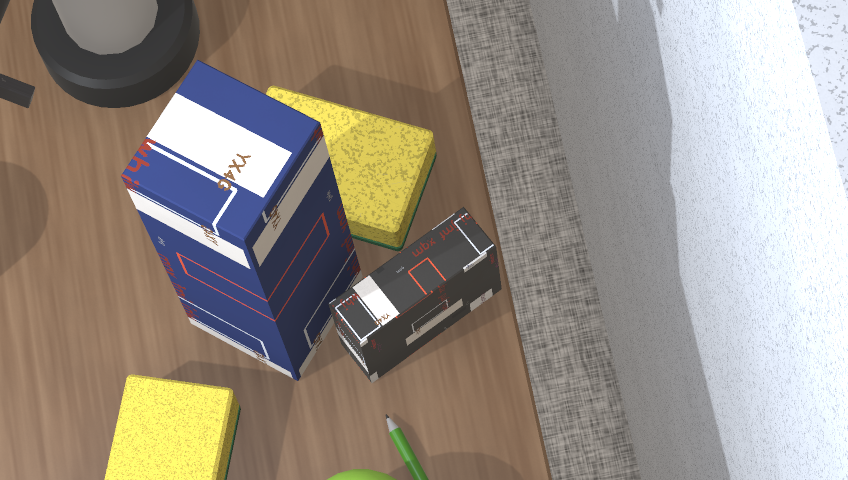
How far away does the surface at (x=295, y=228) sit from the point where this was shot? Answer in a sentence. The surface at (x=295, y=228) sits about 130 cm away.
When you look at this photo, can you tell me which of the two, the box at (x=245, y=217) or the surface at (x=518, y=298), is positioned farther away from the camera that took it? Tell me briefly. Looks like the surface at (x=518, y=298).
From the camera's point of view, how much farther is the surface at (x=266, y=320) than the surface at (x=749, y=117)? Tell me briefly. Roughly 26 cm farther from the camera.
distance from the box at (x=245, y=217) to the surface at (x=266, y=320)? Tell me briefly. Somewhere around 13 cm.
Length of the straight line joining the surface at (x=518, y=298) and the surface at (x=132, y=393)? Tell me briefly. Estimated: 95 cm.
